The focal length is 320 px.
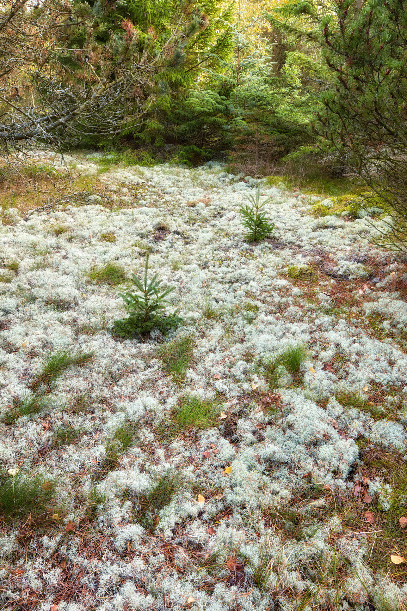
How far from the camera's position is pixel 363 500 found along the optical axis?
194cm

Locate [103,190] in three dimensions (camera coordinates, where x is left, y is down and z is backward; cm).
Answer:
(216, -248, -695)

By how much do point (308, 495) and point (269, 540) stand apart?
1.28 ft

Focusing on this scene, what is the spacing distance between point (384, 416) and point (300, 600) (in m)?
1.39

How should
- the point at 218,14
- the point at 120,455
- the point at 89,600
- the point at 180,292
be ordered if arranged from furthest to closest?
the point at 218,14 > the point at 180,292 > the point at 120,455 > the point at 89,600

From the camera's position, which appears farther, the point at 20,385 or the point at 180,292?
the point at 180,292

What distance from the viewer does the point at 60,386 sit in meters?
2.62

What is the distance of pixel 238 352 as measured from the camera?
3.11m

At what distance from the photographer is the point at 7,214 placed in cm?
547

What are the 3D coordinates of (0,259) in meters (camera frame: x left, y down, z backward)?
(2.69, -0.60, -4.25)

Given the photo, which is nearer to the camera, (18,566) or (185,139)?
(18,566)

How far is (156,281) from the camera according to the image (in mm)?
4191

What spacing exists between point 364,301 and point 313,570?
2800 mm

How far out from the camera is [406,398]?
2.51m

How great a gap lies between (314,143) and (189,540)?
26.2ft

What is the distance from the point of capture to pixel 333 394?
262 cm

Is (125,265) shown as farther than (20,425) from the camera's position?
Yes

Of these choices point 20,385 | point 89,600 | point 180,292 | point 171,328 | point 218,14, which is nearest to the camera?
point 89,600

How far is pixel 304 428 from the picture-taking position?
92.2 inches

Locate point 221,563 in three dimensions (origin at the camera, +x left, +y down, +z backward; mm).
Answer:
(-92, 1348, -1676)

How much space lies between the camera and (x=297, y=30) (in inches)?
274

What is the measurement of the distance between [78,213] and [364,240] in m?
4.93

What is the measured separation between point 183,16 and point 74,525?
17.8 feet
